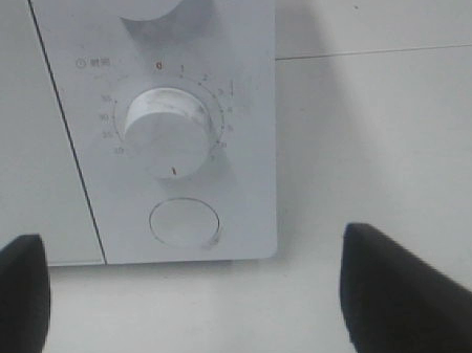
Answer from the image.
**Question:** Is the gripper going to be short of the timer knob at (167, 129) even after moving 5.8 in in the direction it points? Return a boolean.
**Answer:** False

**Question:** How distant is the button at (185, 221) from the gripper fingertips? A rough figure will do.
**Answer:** 15 cm.

